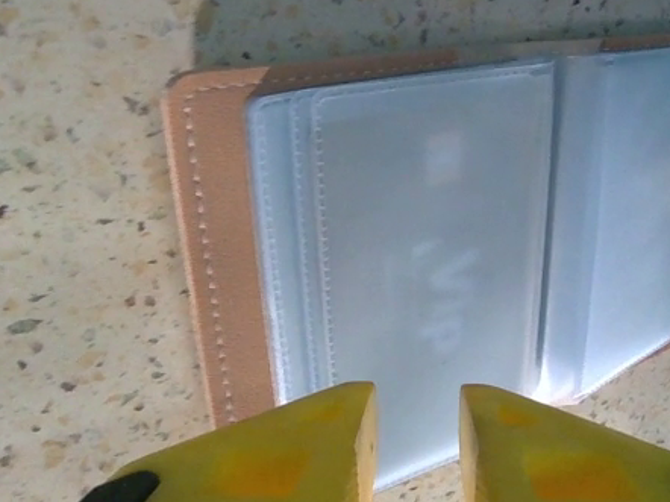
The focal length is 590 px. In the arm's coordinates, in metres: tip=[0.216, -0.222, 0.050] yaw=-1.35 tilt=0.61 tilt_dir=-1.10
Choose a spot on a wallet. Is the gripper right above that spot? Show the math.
Wallet: at (420, 225)
Spot straight below the gripper: (330, 328)
Gap right in the image ≈ 0.020 m
Gap up in the image ≈ 0.018 m
Image right, in the arm's axes = (cos(yaw), sin(yaw)) = (cos(-1.35), sin(-1.35)) = (0.219, -0.976)
Image up, in the arm's axes = (-sin(yaw), cos(yaw)) = (0.976, 0.219)
Move = gap right × image right + gap up × image up = 0.020 × (0.219, -0.976) + 0.018 × (0.976, 0.219) = (0.022, -0.016) m
Target = tip + move = (0.216, -0.222) + (0.022, -0.016) = (0.238, -0.238) m
Length of the move = √(0.022² + (-0.016)²) = 0.027 m
Lined up (within 0.02 m)? 0.027 ≥ 0.02, so no
